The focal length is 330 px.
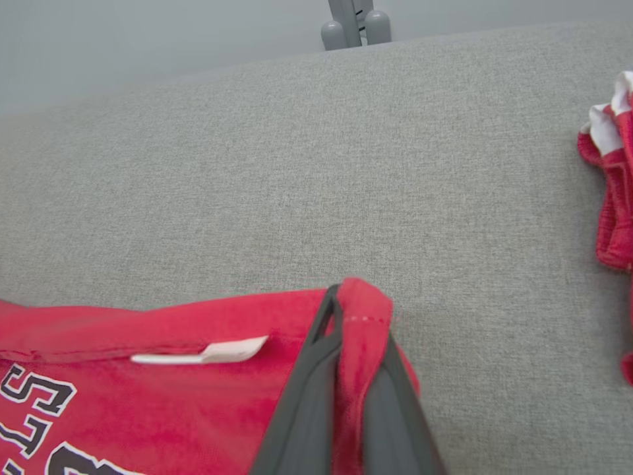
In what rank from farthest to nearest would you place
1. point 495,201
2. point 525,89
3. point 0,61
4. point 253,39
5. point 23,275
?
1. point 0,61
2. point 253,39
3. point 23,275
4. point 525,89
5. point 495,201

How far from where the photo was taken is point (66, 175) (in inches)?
12.41

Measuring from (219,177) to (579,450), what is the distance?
0.867ft

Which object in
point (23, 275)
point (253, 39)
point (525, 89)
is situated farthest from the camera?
point (253, 39)

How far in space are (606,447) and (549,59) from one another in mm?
259

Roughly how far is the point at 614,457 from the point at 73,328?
28.0 centimetres

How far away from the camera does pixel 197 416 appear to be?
0.167m

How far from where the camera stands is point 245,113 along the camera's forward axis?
286 millimetres

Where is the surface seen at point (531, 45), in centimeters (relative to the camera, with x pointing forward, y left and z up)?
(24.5, -17.5, 15.6)

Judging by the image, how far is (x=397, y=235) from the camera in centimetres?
19.1

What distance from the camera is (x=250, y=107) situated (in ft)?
0.951

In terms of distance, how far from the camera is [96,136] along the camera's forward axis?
33.5 cm

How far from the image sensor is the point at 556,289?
15.5 cm

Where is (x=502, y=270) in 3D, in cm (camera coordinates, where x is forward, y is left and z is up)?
(16.6, -10.0, -1.8)

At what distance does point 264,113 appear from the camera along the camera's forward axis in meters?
0.279

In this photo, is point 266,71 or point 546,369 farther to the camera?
point 266,71

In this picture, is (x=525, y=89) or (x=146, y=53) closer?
(x=525, y=89)

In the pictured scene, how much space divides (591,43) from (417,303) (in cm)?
25.7

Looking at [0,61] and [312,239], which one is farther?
[0,61]

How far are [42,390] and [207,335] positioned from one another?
12.7cm

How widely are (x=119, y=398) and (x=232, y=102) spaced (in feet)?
0.796

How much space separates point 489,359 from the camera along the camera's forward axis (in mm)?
151

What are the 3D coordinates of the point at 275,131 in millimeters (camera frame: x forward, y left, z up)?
(263, 33, 84)
